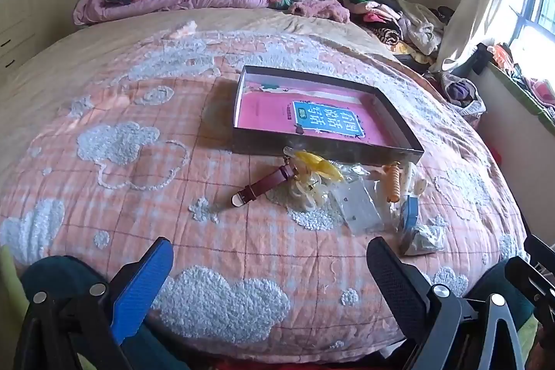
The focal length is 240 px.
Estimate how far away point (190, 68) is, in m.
0.480
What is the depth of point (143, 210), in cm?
24.4
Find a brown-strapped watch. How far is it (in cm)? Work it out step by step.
Location: (259, 186)
Endpoints: (232, 203), (294, 167)
Size in pixels = √((294 - 232)² + (203 - 167)²) = 72 px
Actual size ≈ 8.2 cm
Distance = focal length × actual size / size in pixels = 240 × 8.2 / 72 = 27.3 cm
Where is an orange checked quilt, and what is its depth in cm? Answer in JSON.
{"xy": [133, 161], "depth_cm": 28.5}
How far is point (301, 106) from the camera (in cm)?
41.3
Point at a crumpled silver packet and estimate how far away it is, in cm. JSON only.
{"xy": [423, 238], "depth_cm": 23.4}
